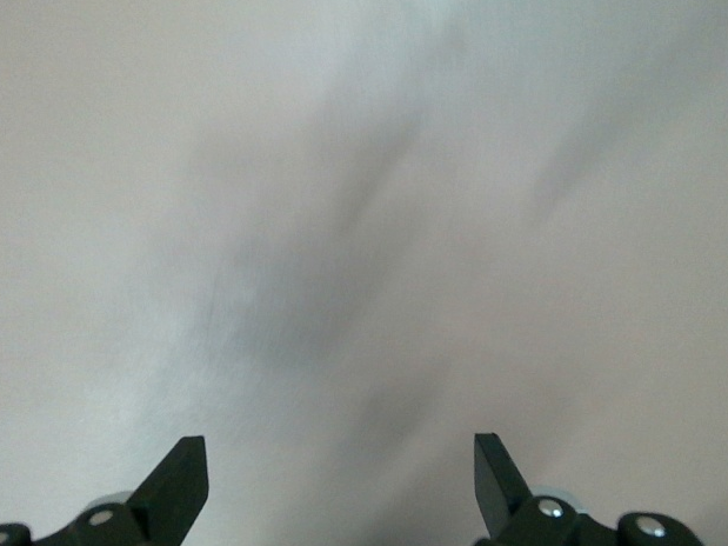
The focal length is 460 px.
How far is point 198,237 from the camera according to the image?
0.246 metres

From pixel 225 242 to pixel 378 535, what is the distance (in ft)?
0.754

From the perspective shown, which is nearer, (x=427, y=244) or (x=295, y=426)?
(x=427, y=244)

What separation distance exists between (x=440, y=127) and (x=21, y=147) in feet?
0.691

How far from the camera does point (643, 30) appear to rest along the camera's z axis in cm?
21.2

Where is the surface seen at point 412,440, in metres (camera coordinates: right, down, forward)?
(0.031, 0.108, 0.290)

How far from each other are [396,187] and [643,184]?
5.13 inches

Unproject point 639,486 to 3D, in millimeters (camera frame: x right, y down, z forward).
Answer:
(188, 145, 303)

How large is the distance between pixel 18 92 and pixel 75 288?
0.102m

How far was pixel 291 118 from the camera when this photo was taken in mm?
226

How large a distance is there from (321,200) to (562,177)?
126mm

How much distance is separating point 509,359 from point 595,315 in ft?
0.181

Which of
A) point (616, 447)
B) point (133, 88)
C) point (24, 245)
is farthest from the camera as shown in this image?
point (616, 447)

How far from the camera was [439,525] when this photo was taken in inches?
12.37

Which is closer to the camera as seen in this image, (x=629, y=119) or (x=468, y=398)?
(x=629, y=119)

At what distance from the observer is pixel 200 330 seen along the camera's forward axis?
0.264m

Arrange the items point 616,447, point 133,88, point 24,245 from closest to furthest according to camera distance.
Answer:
point 133,88 < point 24,245 < point 616,447

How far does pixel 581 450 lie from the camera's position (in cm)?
29.3

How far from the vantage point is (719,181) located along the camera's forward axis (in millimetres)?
235

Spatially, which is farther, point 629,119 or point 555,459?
point 555,459

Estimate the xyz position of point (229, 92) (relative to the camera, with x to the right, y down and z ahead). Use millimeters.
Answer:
(-65, -88, 221)

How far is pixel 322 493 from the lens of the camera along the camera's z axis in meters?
0.305

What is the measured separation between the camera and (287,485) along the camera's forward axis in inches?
11.90
